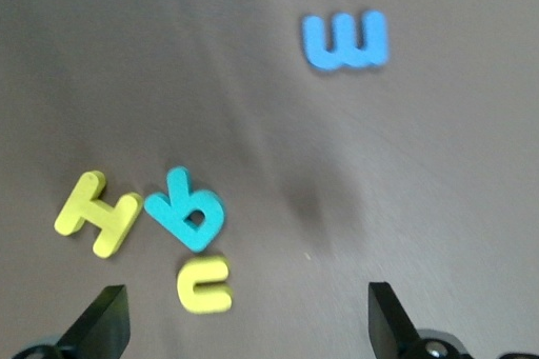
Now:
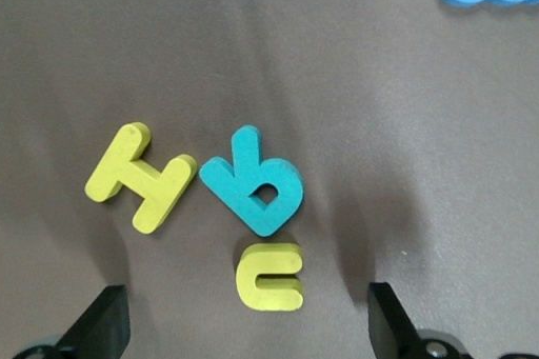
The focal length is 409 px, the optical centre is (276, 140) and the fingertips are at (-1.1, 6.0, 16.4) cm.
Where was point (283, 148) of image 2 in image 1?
[206, 182]
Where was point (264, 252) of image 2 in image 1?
[198, 264]
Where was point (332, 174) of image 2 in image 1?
[245, 198]
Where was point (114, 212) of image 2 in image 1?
[78, 242]
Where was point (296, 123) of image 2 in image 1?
[215, 162]
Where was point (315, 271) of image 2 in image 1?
[239, 276]
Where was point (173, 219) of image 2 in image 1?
[126, 244]
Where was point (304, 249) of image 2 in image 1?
[229, 259]
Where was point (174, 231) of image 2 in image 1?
[127, 254]
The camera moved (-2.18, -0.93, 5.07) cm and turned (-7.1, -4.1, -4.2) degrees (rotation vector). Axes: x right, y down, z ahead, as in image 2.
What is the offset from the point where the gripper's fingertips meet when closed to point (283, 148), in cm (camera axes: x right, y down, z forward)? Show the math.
Same point in image 1: (206, 182)
Lens distortion: small
Corrected for the turn = (206, 182) rotated by (7.1, 4.1, 4.2) degrees = (235, 127)
Shift in x = 235 - 283 = -48 px
Pixels from centre = 235 - 276 = -41 px
Depth = (focal length * move right - pixels from centre * move ahead) / shift = (409 * (-2.18) - (-41) * 5.07) / (-48) = (-891.62 - (-207.87)) / (-48) = -683.75 / (-48) = 14.2 cm
Right of the camera = (x - centre x) * depth / focal length = (283 - 276) * 14.2 / 409 = 0.2 cm
Down from the camera = (y - centre y) * depth / focal length = (148 - 140) * 14.2 / 409 = 0.3 cm
Offset = (right, down, depth) - fingertips = (0.2, 0.3, 14.2) - (-1.1, 6.0, 16.4) = (1.3, -5.7, -2.2) cm
Between the fingers? no
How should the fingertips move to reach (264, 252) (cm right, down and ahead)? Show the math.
Same point in image 1: (198, 264)
Lens distortion: small
Corrected for the turn = (198, 264) rotated by (7.1, 4.1, 4.2) degrees = (223, 205)
Shift in y = 205 - 252 = -47 px
Pixels from centre = 205 - 140 = 65 px
Depth = (focal length * move down - pixels from centre * move ahead) / shift = (409 * (-0.93) - 65 * 5.07) / (-47) = (-380.37 - 329.55) / (-47) = -709.92 / (-47) = 15.1 cm
Right of the camera = (x - centre x) * depth / focal length = (264 - 276) * 15.1 / 409 = -0.4 cm
Down from the camera = (y - centre y) * depth / focal length = (252 - 140) * 15.1 / 409 = 4.1 cm
Offset = (right, down, depth) - fingertips = (-0.4, 4.1, 15.1) - (-1.1, 6.0, 16.4) = (0.7, -1.9, -1.3) cm
Between the fingers? no
